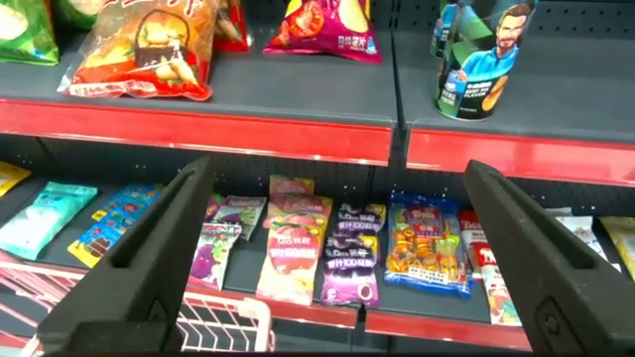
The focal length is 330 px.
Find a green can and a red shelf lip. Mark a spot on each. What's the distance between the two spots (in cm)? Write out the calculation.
Green can: pixel (490, 24), depth ≈ 27.0 cm
Red shelf lip: pixel (270, 137), depth ≈ 34.7 cm
Difference in the image plane ≈ 21.3 cm
Depth difference = 34.7 − 27.0 = 7.7 cm
Total distance = √(difference in the image plane² + depth difference²) = √(21.3² + 7.7²) = 22.6 cm
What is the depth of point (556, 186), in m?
0.745
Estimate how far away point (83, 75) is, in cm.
37.0
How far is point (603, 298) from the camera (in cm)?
6.8
